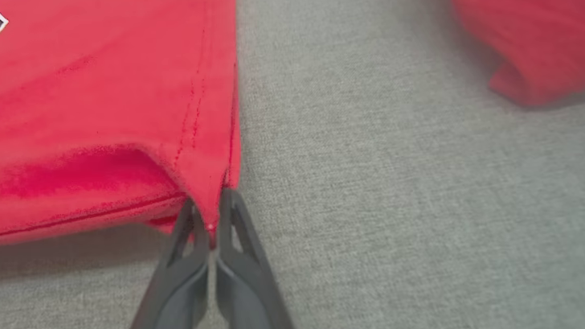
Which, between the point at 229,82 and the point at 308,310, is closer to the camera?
the point at 308,310

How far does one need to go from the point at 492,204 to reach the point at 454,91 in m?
0.05

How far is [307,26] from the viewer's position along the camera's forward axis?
0.20 meters

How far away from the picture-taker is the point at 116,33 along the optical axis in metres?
0.19

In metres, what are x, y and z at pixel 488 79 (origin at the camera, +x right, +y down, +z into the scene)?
(0.078, -0.034, 0.180)

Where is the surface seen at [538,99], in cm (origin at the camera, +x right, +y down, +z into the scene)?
(8.8, -2.4, 16.6)

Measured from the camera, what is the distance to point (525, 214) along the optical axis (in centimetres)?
14.5

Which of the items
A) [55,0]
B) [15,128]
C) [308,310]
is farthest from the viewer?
[55,0]

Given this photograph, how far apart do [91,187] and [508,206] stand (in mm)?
136

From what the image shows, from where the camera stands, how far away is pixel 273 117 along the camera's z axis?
16.9cm

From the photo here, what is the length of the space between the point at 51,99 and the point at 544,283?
193 millimetres

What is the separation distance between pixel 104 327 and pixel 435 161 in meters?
0.13

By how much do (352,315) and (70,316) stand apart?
0.299ft

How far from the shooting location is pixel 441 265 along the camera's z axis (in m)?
0.14

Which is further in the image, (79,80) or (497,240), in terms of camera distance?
(79,80)

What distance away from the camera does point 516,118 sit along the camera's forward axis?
0.552 feet

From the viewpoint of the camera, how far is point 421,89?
0.18 m

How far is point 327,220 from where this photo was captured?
0.467 feet

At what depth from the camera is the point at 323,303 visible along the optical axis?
127 millimetres

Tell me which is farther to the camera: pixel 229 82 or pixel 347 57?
pixel 347 57

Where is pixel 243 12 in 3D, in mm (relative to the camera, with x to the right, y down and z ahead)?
(-26, -82, 215)

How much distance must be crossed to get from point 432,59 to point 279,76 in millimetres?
66

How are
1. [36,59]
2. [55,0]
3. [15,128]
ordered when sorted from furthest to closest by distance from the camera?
[55,0] > [36,59] > [15,128]
